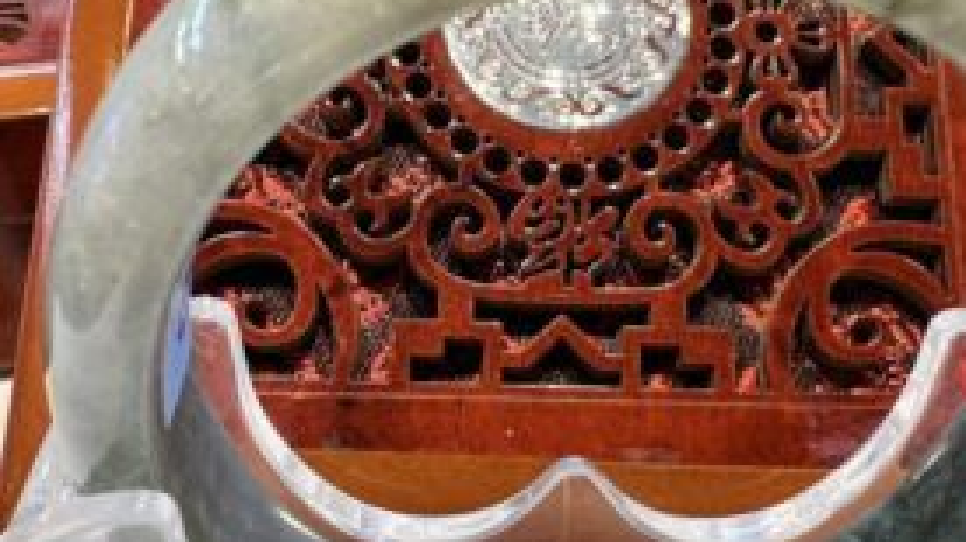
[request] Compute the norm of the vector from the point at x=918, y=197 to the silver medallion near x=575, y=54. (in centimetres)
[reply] Estimated: 4.2 centimetres.
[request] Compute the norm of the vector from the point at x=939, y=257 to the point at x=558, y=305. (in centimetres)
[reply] Estimated: 4.3 centimetres.
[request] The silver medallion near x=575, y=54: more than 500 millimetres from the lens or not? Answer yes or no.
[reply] no
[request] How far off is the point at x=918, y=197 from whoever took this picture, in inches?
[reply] Approximately 10.7 inches.
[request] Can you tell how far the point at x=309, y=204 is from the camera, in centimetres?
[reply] 26.9 centimetres from the camera.
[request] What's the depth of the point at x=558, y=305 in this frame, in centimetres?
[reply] The depth is 27.1 centimetres.
